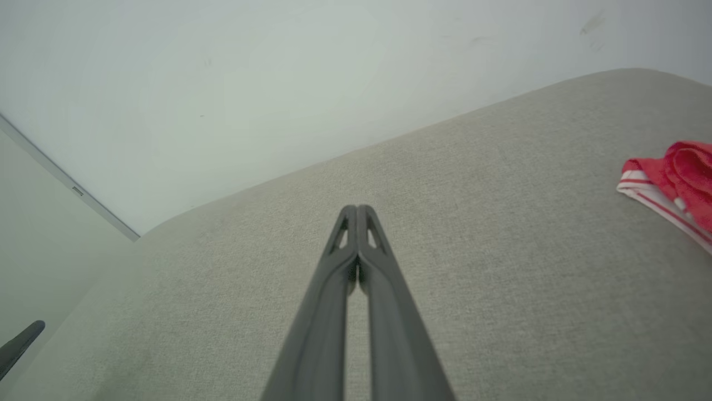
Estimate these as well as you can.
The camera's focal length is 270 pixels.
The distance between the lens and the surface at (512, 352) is 0.173 m.
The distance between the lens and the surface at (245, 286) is 0.321 m.
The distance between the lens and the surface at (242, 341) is 0.264 m.
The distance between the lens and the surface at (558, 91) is 0.390 m.
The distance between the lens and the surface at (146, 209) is 0.929 m.
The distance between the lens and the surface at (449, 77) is 0.568 m.
